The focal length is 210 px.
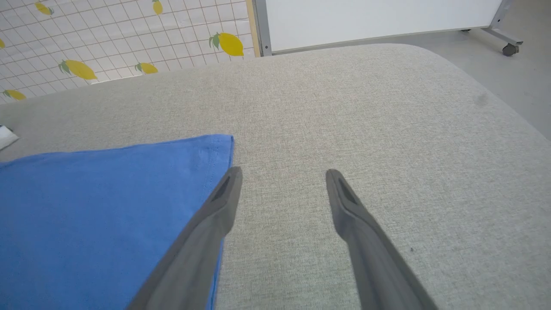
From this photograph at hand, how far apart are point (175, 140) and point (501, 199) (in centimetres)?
29.8

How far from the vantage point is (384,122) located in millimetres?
220

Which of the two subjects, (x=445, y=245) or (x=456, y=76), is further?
(x=456, y=76)

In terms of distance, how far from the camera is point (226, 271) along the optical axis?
0.14m

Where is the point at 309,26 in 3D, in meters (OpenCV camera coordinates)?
(0.137, -0.513, 0.841)

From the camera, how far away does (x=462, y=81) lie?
0.863 ft

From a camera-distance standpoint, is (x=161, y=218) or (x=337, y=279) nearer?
(x=337, y=279)

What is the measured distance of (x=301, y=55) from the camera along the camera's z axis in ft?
1.06

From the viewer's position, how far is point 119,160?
0.20 meters

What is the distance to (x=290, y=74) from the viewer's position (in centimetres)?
29.0

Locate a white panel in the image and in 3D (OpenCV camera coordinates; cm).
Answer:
[378,17], at (41.7, -55.4, 83.7)

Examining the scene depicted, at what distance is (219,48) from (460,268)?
79.3 centimetres

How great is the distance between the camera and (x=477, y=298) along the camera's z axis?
0.13m

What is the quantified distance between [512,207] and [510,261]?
0.05m

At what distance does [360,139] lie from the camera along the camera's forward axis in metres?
0.21

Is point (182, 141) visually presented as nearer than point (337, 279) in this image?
No

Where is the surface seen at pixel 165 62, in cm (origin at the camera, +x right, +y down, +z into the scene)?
(-38.5, -32.6, 73.6)

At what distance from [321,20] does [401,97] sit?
0.75 m
